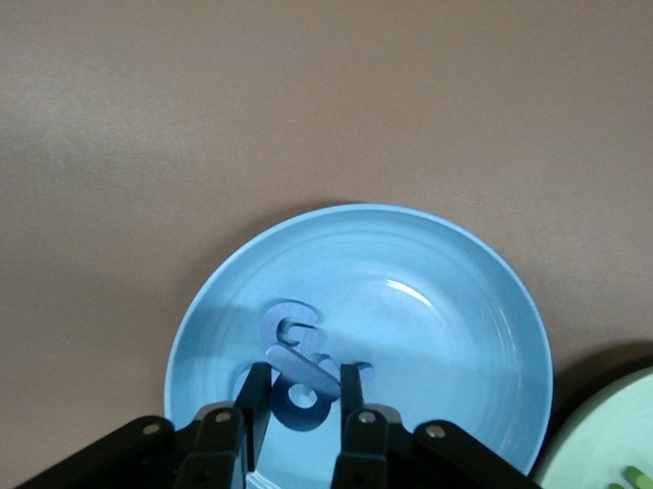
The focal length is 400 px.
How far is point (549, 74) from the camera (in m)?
0.22
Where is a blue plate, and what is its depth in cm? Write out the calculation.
Pixel: (389, 289)
Opposite edges: (169, 358), (544, 330)
Size in the image = √((544 − 169)² + (358 − 330)²) = 376 px
True size ≈ 18.5 cm
Depth = focal length × true size ÷ size in the image = 400 × 18.5 ÷ 376 = 19.7 cm
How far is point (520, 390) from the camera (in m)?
0.21
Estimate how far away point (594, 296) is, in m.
0.23
